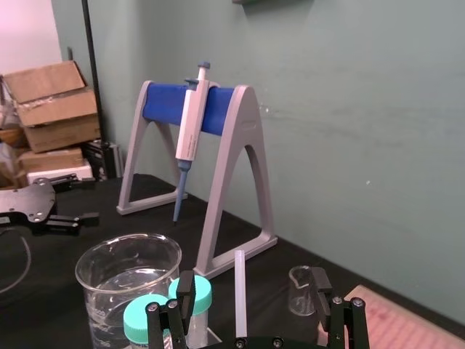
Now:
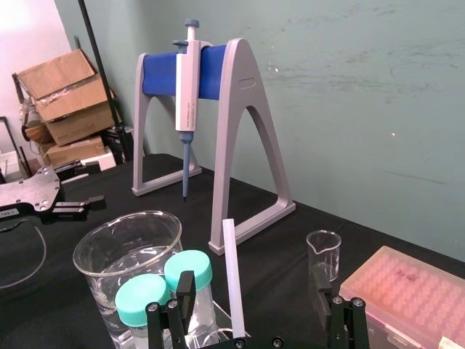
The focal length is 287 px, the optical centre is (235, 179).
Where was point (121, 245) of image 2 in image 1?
[119, 263]
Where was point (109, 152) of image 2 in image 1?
[87, 165]
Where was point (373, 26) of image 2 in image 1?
[357, 86]
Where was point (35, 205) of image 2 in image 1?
[29, 215]
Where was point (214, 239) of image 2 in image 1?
[200, 265]
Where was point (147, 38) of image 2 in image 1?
[145, 61]
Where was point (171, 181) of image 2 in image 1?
[156, 203]
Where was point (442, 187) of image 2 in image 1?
[407, 234]
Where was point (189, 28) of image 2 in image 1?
[201, 69]
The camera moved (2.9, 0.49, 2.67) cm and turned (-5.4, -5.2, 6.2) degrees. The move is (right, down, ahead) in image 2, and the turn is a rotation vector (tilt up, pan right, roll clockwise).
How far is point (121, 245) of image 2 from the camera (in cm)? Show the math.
In image 1: (119, 263)
Lens distortion: small
Corrected for the turn = (119, 263) rotated by (5.4, 5.2, -6.2) degrees = (158, 242)
Parallax in x = 158 − 121 = 37 px
Pixels from centre = 158 − 235 = -77 px
Depth = (focal length × move right − pixels from centre × move ahead) / parallax = (287 × 2.9 − (-77) × 2.67) / 37 = (832.3 − (-205.59)) / 37 = 1037.89 / 37 = 28.1 cm
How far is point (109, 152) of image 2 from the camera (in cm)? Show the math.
In image 1: (87, 165)
Lens distortion: small
Corrected for the turn = (87, 165) rotated by (5.4, 5.2, -6.2) degrees = (116, 153)
Parallax in x = 116 − 109 = 7 px, too small to triangulate
Estimated depth ≈ 171.3 cm
